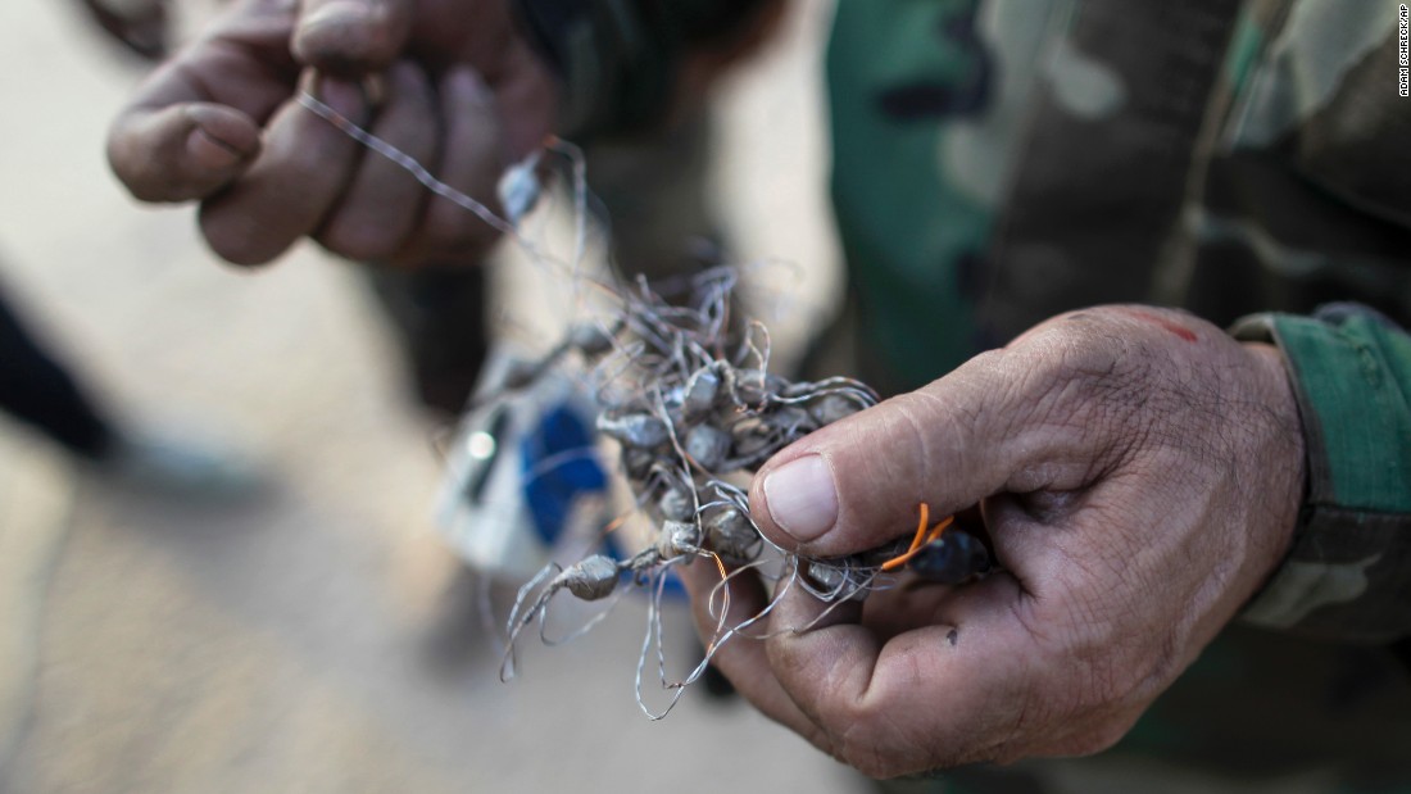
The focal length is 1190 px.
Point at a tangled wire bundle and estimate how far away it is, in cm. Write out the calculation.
Location: (683, 434)
Endpoints: (305, 95), (824, 613)
Size in pixels = √((824 − 305)² + (613 − 95)²) = 733 px
True size ≈ 15.0 cm
Depth = focal length × true size ÷ size in pixels = 1190 × 15.0 ÷ 733 = 24.4 cm
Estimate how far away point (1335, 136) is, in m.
0.23
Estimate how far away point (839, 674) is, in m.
0.21
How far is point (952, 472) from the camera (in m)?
0.19
